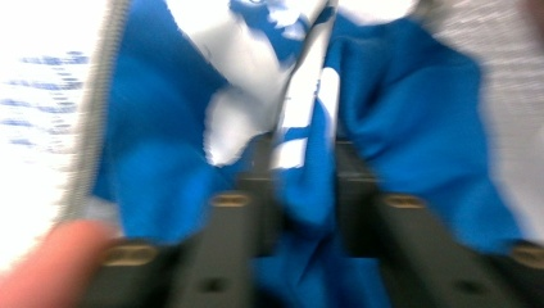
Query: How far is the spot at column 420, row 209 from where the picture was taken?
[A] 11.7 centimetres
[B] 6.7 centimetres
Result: B
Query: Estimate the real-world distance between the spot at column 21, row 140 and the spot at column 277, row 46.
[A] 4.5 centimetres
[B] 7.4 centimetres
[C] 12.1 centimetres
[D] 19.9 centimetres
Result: C
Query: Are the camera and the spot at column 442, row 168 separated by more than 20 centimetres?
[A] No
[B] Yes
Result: A
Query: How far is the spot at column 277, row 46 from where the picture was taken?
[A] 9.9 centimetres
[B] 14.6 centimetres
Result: A
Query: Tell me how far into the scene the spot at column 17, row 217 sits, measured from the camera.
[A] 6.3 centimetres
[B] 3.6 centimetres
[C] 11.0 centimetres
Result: C
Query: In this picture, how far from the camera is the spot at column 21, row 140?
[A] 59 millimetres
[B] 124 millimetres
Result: B
